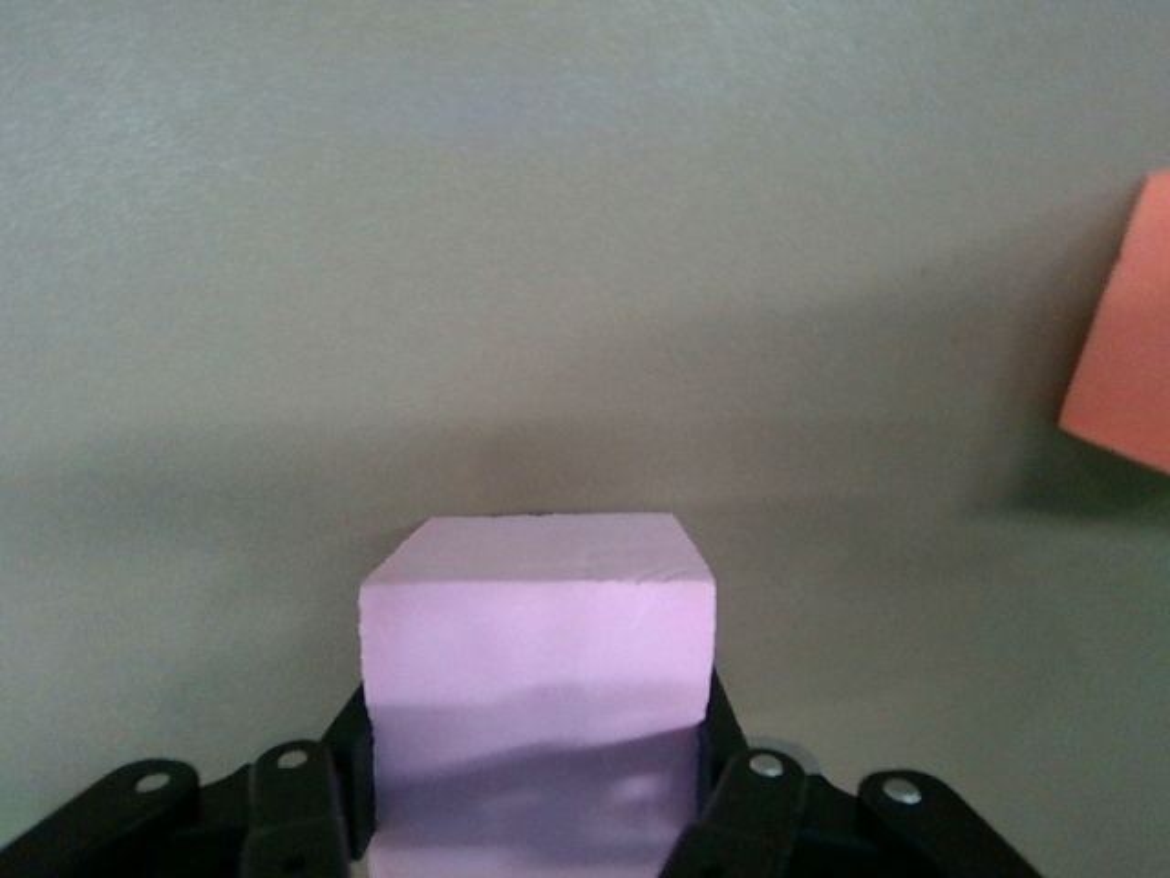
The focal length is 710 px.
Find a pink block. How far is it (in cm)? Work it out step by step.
Pixel: (538, 648)
Edge pixels: (366, 695), (706, 695)
Span in the image = 706 - 366 = 340 px
Physical span: about 6.1 cm
Depth = focal length * physical span / span in the image = 710 * 6.1 / 340 = 12.7 cm
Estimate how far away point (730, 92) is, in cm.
15.1
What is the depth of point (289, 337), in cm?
16.2
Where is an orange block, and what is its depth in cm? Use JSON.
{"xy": [1119, 394], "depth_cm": 15.9}
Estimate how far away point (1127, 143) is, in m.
0.157
